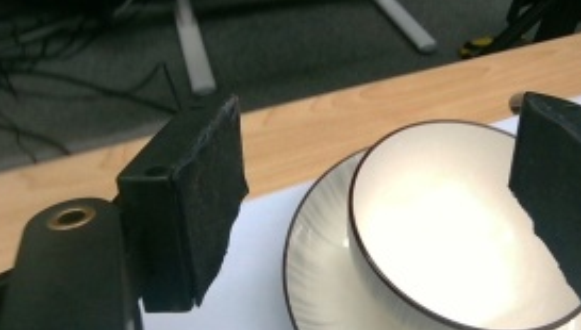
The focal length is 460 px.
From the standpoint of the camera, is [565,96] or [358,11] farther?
[358,11]

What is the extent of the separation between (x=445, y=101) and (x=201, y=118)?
34.1 cm

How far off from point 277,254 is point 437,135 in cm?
11.3

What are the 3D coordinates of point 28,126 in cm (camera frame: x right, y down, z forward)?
(-68.2, -10.3, 130.2)

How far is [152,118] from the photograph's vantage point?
133.0 centimetres

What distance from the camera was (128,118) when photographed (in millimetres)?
1329

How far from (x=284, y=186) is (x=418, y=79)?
0.574 feet

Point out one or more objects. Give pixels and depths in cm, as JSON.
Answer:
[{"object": "saucer", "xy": [324, 316], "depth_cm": 23.2}, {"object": "bowl", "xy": [450, 220], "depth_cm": 26.9}]

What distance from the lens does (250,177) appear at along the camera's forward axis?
0.338m

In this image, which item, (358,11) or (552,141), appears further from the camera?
(358,11)

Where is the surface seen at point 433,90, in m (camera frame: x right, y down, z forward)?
(0.129, -0.067, 0.405)

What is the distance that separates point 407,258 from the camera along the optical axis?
26.1 cm

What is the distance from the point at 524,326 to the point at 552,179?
0.564 ft

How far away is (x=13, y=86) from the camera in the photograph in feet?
4.655

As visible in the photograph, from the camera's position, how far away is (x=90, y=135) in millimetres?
1282

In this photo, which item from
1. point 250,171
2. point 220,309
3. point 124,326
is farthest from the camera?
point 250,171

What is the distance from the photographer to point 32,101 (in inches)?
54.03

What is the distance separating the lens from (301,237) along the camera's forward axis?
0.249 meters
